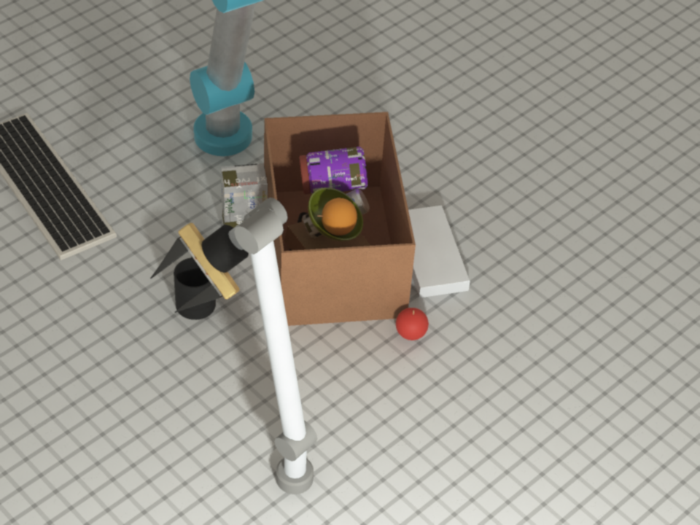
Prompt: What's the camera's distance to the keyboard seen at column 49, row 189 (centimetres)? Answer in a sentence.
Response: Judging by eye, the keyboard seen at column 49, row 189 is 331 centimetres from the camera.

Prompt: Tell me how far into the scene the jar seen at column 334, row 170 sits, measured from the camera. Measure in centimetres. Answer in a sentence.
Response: From the lens, the jar seen at column 334, row 170 is about 311 centimetres away.

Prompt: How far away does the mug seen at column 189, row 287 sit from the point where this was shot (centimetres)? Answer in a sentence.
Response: In this image, the depth of the mug seen at column 189, row 287 is roughly 303 centimetres.

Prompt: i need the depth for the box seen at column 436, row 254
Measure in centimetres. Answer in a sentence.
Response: From where the picture was taken, the box seen at column 436, row 254 is about 321 centimetres away.

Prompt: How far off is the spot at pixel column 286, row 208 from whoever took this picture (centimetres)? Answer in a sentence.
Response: The depth at the spot at pixel column 286, row 208 is 332 centimetres.

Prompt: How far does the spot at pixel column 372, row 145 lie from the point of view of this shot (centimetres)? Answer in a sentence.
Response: The spot at pixel column 372, row 145 sits 328 centimetres from the camera.

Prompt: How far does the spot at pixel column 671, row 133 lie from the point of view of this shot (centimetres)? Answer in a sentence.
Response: Along the camera's viewing axis, the spot at pixel column 671, row 133 is 354 centimetres out.

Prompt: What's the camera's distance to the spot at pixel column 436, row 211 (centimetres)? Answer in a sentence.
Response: The image puts the spot at pixel column 436, row 211 at a depth of 329 centimetres.

